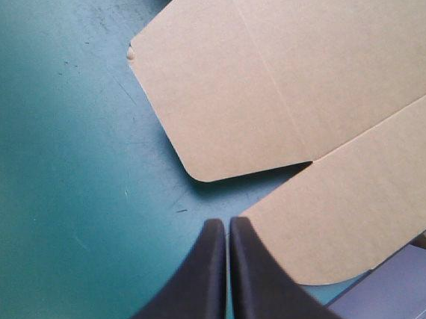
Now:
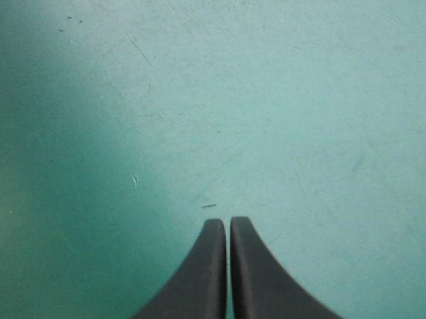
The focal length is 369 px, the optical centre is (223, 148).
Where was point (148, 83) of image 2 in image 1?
[132, 117]
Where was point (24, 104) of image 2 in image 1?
[35, 135]
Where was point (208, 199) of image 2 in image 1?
[180, 206]
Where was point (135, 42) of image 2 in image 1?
[121, 84]
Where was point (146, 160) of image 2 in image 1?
[133, 178]
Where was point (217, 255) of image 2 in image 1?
on the gripper
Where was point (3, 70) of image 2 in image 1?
[15, 107]
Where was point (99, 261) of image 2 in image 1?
[103, 253]
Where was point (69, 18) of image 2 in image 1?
[66, 63]
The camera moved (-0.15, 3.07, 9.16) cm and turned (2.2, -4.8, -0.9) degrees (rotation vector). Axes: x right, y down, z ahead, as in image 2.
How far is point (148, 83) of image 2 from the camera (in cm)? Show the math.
Match in image 1: (132, 117)
Lens distortion: small
With the camera's turn undone = (132, 117) rotated by (-2.2, 4.8, 0.9) degrees = (165, 130)
Parallax in y = 130 - 83 = 47 px
Pixels from centre = 130 - 148 = -18 px
Depth = (focal length * move down - pixels from centre * move ahead) / parallax = (369 * 3.07 - (-18) * 9.16) / 47 = (1132.83 - (-164.88)) / 47 = 1297.71 / 47 = 27.6 cm
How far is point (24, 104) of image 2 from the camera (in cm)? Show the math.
Match in image 1: (35, 135)
Lens distortion: small
With the camera's turn undone = (35, 135) rotated by (-2.2, 4.8, 0.9) degrees = (73, 147)
Parallax in x = 73 - 24 = 49 px
Pixels from centre = 73 - 223 = -150 px
Depth = (focal length * move right - pixels from centre * move ahead) / parallax = (369 * (-0.15) - (-150) * 9.16) / 49 = (-55.35 - (-1374)) / 49 = 1318.65 / 49 = 26.9 cm
